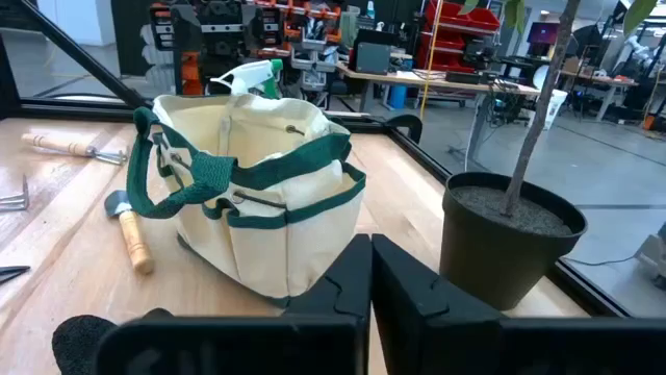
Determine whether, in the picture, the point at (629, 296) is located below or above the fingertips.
Below.
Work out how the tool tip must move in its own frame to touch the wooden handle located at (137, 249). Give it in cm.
left by 19.4, down by 10.5 and forward by 17.5
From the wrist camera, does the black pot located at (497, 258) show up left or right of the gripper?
right
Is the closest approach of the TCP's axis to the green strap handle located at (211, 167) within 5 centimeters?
No.
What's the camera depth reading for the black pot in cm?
28.1
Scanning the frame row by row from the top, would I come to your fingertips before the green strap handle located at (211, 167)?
No.
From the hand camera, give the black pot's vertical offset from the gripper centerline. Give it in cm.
down by 9.7
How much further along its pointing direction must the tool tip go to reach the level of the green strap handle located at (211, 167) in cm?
8.1
